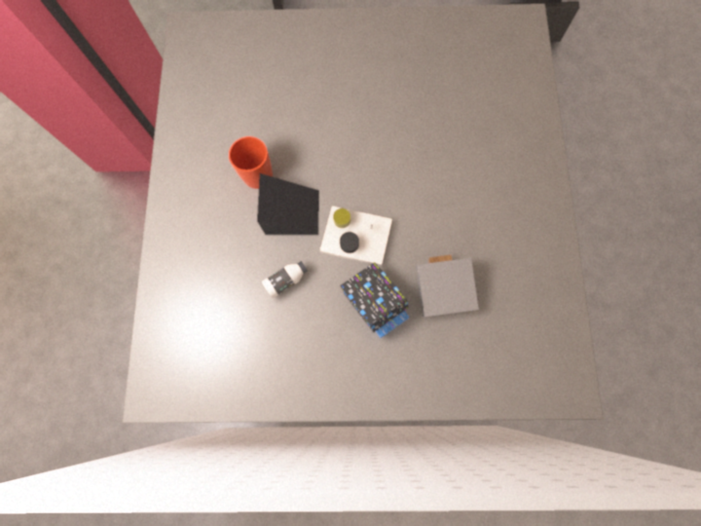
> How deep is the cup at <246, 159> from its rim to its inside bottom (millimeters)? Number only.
114
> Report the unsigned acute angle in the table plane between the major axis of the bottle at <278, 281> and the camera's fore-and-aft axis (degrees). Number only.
60
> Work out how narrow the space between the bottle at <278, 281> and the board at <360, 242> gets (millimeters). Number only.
53
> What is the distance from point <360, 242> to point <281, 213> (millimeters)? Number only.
204
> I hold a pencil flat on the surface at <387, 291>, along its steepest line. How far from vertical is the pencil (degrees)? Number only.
72
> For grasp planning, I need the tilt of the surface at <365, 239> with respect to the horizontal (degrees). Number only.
0
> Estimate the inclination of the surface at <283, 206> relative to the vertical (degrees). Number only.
53
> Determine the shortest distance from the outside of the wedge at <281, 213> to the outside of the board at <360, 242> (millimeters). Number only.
17
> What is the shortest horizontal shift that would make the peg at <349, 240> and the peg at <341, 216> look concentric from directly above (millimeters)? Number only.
66
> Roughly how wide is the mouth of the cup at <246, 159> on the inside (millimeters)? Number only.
86
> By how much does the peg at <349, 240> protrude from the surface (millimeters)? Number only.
26
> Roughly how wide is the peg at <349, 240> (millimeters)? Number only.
49
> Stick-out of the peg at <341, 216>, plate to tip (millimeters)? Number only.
27
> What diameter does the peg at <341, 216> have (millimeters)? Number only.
44
